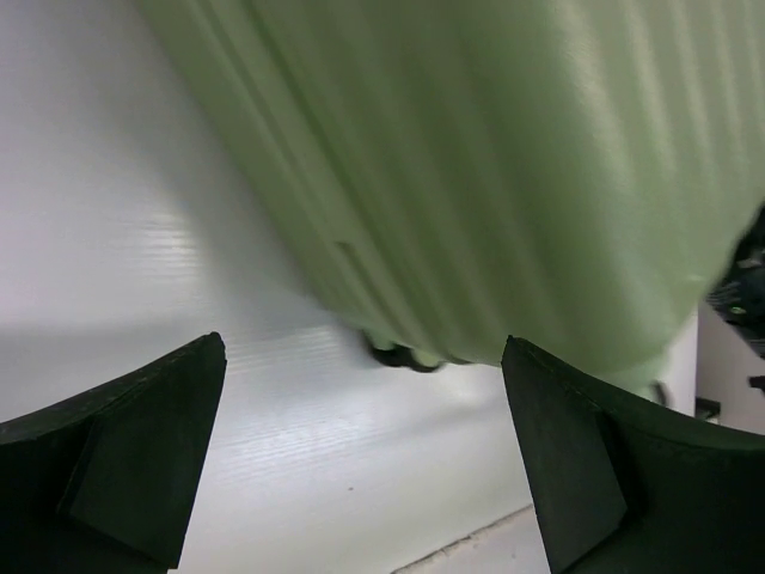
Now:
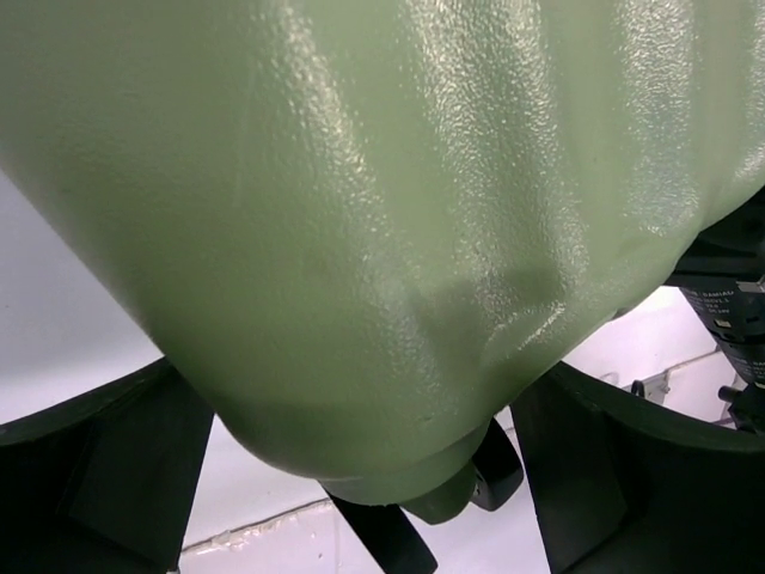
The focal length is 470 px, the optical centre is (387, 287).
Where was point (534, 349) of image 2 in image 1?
moved
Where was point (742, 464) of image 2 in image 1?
on the gripper
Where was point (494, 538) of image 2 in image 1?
out of view
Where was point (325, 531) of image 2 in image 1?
out of view
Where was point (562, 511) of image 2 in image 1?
on the gripper
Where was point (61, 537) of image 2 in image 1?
on the gripper
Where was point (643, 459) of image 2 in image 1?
on the gripper
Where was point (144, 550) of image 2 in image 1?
on the gripper
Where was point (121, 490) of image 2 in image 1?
on the gripper
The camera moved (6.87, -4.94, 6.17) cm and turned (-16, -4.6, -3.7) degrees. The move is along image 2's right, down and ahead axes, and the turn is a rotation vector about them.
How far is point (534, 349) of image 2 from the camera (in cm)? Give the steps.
In image 1: it moved, so can't triangulate
Estimated depth ~ 8.6 cm
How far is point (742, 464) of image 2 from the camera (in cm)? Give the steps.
In image 1: it moves with the camera, so can't triangulate
Estimated depth ~ 5.1 cm
